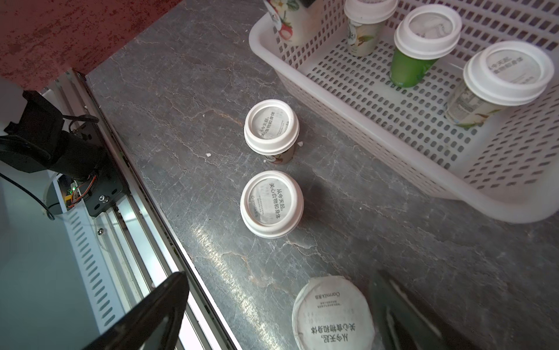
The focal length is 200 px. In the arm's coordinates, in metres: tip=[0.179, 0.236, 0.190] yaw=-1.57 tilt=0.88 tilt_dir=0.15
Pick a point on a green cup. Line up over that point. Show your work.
Green cup: pixel (408, 69)
Where the gripper would land: (301, 270)
Gap right in the picture ≈ 0.165 m
Gap up in the picture ≈ 0.241 m
Picture right, in the arm's axes = (cos(yaw), sin(yaw)) = (cos(-1.57), sin(-1.57)) = (0.001, -1.000)
Picture up, in the arm's axes = (-sin(yaw), cos(yaw)) = (1.000, 0.001)
Move = gap right × picture right + gap up × picture up = 0.165 × (0.001, -1.000) + 0.241 × (1.000, 0.001) = (0.241, -0.165) m
Target = tip + move = (0.179, 0.236) + (0.241, -0.165) = (0.420, 0.071) m
Length of the move = √(0.241² + (-0.165)²) = 0.292 m
Lined up before the move (within 0.02 m)? 0.292 ≥ 0.02, so no
